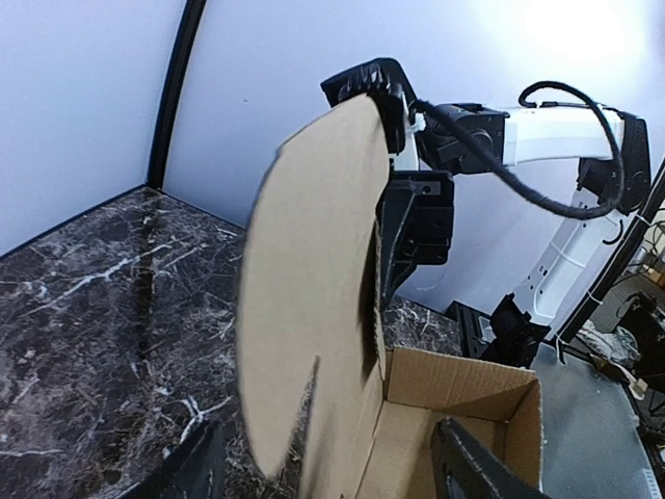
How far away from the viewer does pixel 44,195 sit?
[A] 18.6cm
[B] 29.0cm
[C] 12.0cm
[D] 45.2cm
D
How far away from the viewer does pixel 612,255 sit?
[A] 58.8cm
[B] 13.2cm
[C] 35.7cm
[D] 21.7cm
A
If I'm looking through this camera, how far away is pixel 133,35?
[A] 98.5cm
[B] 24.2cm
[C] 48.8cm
C
